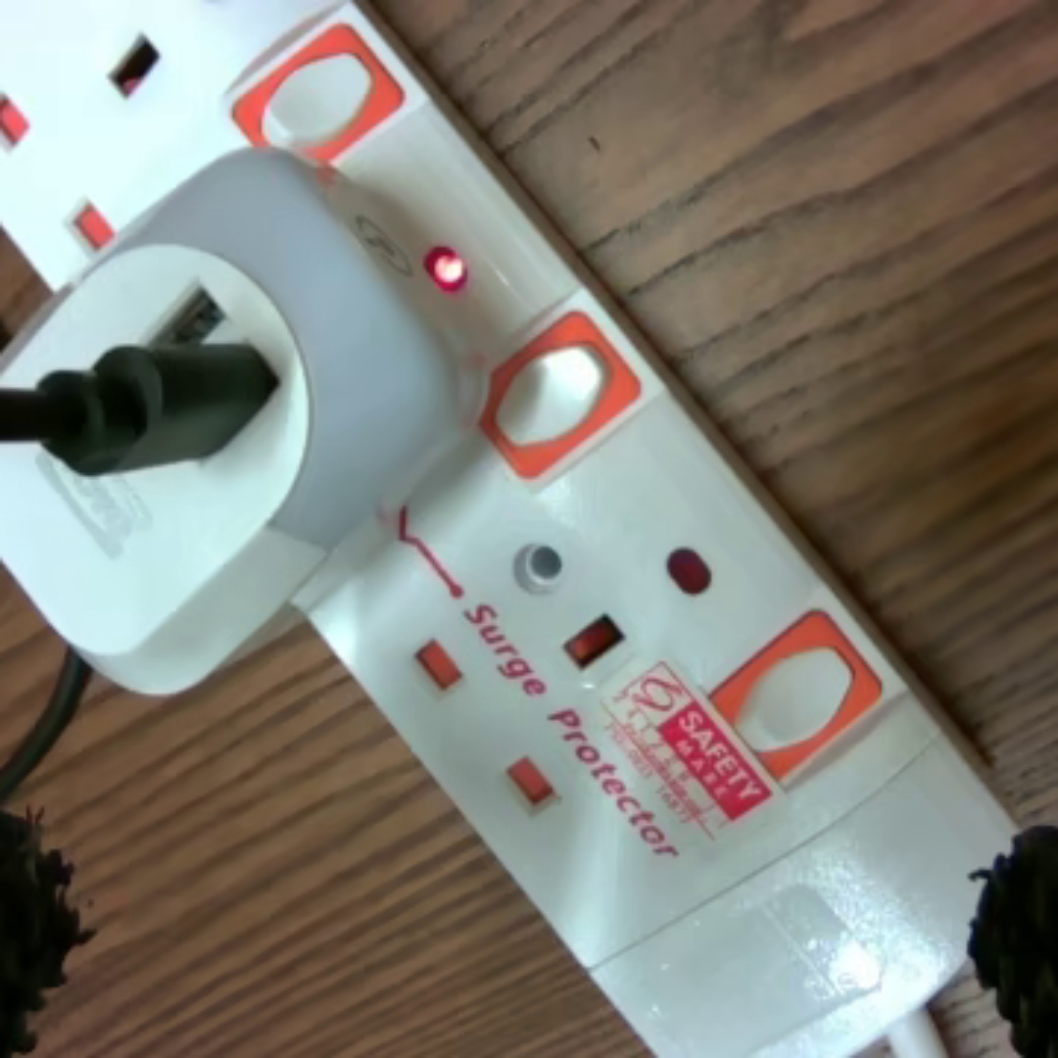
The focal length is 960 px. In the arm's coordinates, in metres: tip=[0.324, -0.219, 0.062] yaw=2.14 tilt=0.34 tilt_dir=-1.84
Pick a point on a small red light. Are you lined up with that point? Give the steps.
Small red light: at (445, 263)
Spot straight below the gripper: (614, 713)
Gap right in the image ≈ -0.026 m
Gap up in the image ≈ 0.064 m
Image right, in the arm's axes = (cos(yaw), sin(yaw)) = (cos(2.14), sin(2.14)) = (-0.539, 0.842)
Image up, in the arm's axes = (-sin(yaw), cos(yaw)) = (-0.842, -0.539)
Move = gap right * image right + gap up * image up = -0.026 * (-0.539, 0.842) + 0.064 * (-0.842, -0.539) = (-0.040, -0.056) m
New position = tip + move = (0.324, -0.219) + (-0.040, -0.056) = (0.284, -0.275) m
Length of the move = sqrt((-0.040)^2 + (-0.056)^2) = 0.069 m
Lined up (within 0.02 m)? 0.069 >= 0.02, so no
